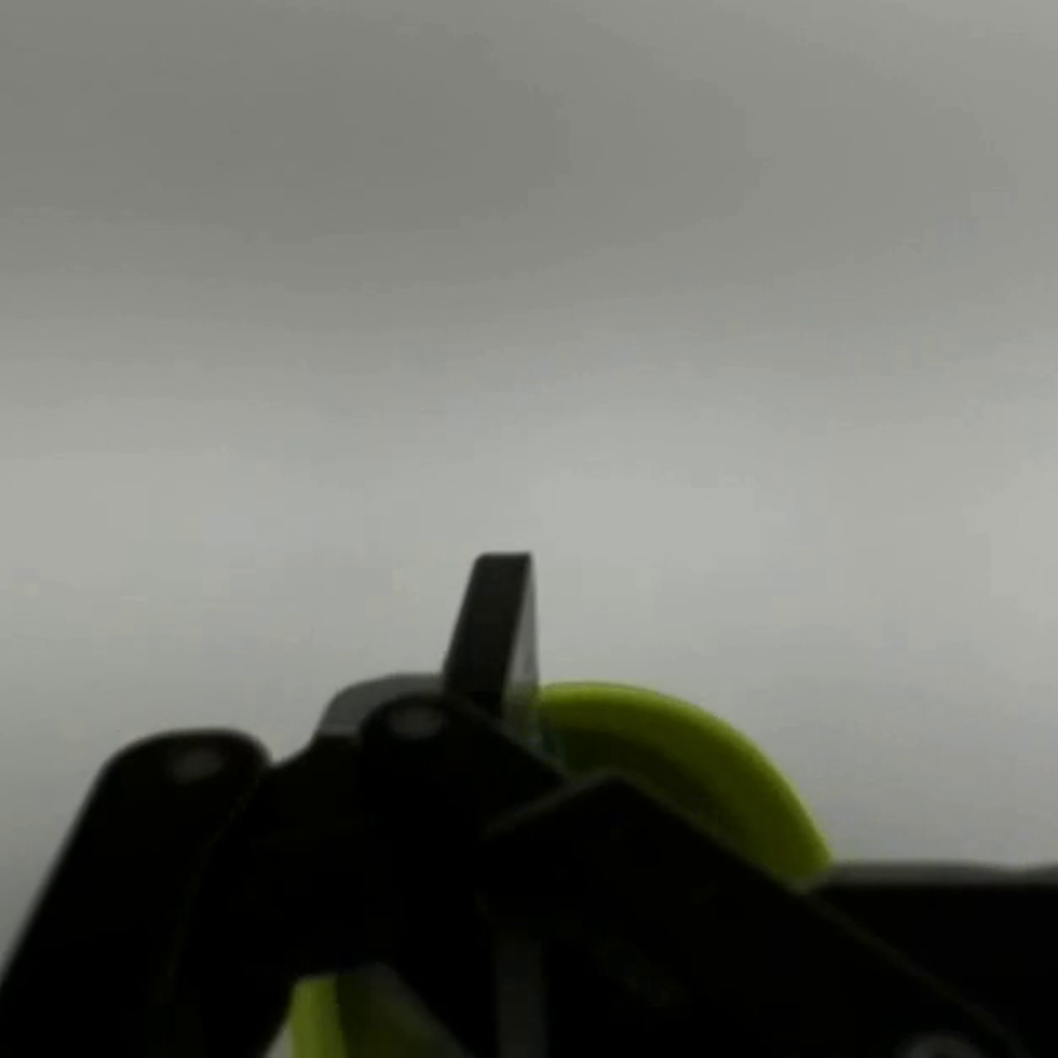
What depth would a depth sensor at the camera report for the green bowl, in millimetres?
~205 mm
